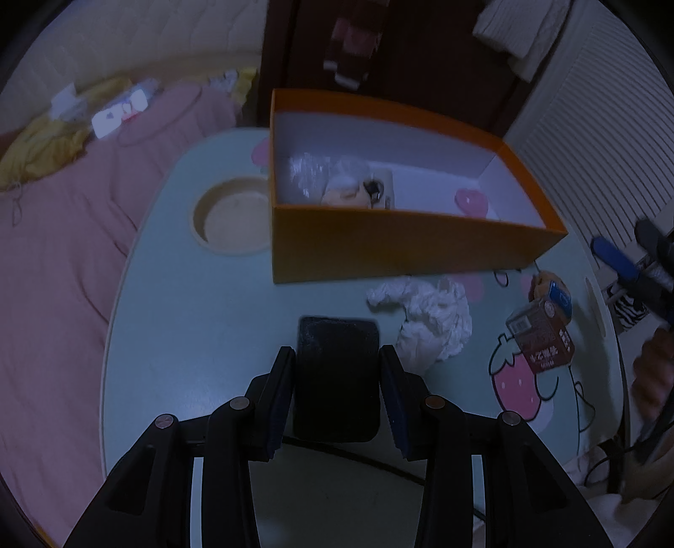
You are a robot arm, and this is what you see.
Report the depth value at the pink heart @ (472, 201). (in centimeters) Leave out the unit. 22.4
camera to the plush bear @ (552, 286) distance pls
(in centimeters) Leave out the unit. 17.1
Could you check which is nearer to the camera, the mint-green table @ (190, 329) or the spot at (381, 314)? mint-green table @ (190, 329)
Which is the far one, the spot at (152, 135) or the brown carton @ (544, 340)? spot at (152, 135)
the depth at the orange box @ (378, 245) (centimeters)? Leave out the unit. 12.8
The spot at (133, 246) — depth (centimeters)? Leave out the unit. 14.1
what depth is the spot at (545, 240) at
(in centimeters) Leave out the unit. 15.1
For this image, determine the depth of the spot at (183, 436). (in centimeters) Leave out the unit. 6.2
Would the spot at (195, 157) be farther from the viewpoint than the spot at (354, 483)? yes
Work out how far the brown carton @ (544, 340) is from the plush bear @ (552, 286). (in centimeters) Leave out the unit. 6.1
